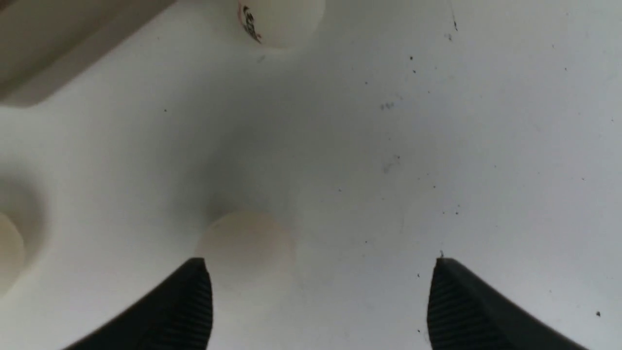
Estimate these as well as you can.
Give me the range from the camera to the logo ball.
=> 18.2 cm
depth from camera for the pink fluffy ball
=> not visible
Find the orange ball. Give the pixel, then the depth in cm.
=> not visible
